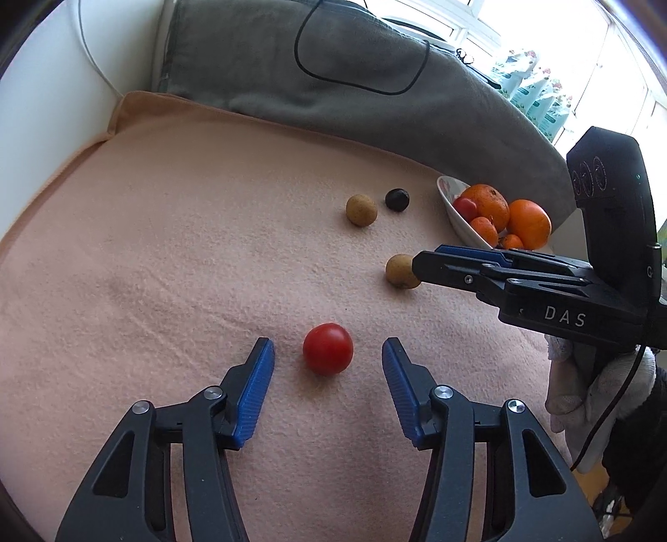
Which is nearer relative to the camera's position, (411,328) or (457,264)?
(457,264)

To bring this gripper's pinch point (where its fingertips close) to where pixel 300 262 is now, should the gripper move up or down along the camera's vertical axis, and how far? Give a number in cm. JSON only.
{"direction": "up", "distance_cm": 4.5}

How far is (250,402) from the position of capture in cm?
7.8

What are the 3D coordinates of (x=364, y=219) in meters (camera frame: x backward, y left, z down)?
(-0.204, -0.029, -0.047)

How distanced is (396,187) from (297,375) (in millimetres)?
252

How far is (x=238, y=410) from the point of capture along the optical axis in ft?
0.226

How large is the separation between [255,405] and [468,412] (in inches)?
2.88

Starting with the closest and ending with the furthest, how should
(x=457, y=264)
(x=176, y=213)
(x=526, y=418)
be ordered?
(x=526, y=418)
(x=457, y=264)
(x=176, y=213)

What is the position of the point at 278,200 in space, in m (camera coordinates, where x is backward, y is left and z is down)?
(-0.202, 0.042, -0.063)

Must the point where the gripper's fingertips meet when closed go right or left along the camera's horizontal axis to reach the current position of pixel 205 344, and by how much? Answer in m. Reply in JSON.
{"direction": "left", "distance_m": 0.060}

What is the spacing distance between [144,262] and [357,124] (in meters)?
0.285

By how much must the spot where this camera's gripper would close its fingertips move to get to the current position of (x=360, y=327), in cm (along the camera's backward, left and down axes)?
(-1.7, -1.9, -0.5)

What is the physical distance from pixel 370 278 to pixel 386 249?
0.041 meters

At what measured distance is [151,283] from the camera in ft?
0.388

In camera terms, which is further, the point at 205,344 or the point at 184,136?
the point at 184,136

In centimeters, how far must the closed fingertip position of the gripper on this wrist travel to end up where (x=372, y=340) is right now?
2.9

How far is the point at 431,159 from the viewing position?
333 millimetres

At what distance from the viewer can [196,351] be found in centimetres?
10.7

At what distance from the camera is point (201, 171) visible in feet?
0.640

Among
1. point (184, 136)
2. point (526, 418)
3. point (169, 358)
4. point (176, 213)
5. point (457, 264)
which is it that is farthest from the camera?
point (184, 136)

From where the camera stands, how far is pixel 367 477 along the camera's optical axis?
0.301 ft

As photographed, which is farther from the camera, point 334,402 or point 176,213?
point 176,213

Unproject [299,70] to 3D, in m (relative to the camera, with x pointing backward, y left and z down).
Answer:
(-0.233, 0.035, -0.248)

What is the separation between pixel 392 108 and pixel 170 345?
1.095 feet

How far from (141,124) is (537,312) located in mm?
398

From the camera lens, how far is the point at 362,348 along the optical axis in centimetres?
13.9

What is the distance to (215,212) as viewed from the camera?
0.171 m
